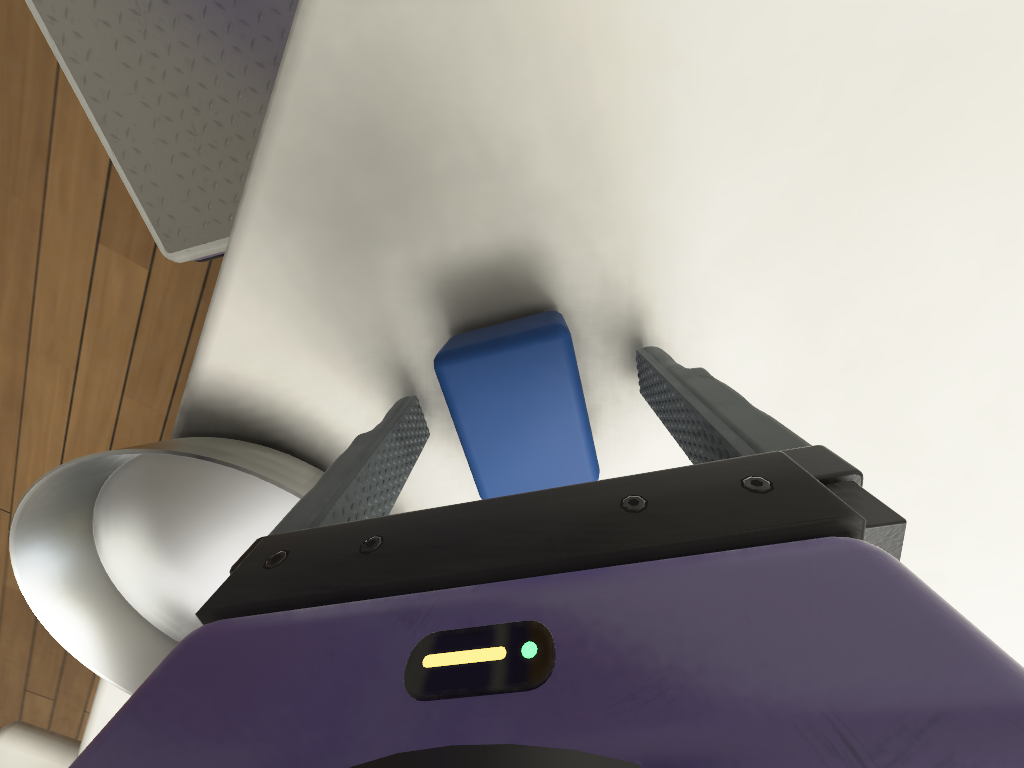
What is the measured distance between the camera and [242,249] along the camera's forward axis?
17.7 cm

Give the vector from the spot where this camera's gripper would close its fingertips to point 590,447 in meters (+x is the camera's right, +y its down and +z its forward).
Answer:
(0.028, 0.023, -0.022)

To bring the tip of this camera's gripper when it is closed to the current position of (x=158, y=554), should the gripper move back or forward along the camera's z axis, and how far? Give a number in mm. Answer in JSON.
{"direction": "forward", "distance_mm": 62}

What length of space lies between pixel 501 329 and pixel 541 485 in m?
0.075

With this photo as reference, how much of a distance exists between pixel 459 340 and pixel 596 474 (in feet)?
0.289

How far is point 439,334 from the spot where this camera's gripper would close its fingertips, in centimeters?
5.4

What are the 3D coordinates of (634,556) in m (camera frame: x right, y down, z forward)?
(0.019, 0.026, 0.056)

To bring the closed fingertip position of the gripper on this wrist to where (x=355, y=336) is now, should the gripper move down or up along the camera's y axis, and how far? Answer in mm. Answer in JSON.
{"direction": "up", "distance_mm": 30}

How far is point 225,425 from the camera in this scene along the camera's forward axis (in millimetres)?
214

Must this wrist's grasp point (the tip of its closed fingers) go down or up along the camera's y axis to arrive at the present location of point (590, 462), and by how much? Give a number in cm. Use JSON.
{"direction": "down", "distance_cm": 3.0}

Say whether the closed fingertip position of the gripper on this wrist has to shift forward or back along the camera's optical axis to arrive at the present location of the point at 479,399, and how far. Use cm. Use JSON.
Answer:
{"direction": "back", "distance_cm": 2.9}

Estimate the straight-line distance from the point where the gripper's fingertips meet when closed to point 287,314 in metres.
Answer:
0.130

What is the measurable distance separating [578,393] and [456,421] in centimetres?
5.5

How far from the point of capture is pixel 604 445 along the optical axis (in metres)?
0.207

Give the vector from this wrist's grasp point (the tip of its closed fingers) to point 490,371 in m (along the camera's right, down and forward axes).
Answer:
(-0.017, -0.011, -0.034)

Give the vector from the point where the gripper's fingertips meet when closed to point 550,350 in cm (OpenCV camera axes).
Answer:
(0.8, -1.9, -3.9)

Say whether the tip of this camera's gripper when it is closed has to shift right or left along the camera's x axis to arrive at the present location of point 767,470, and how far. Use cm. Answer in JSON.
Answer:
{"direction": "right", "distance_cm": 3.8}

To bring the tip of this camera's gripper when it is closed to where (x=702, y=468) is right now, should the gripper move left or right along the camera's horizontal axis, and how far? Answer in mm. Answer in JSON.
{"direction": "right", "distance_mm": 29}

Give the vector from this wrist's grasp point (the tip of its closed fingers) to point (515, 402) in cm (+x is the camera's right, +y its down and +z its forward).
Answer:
(-0.6, 0.3, -3.0)

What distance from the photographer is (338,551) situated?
0.072 meters
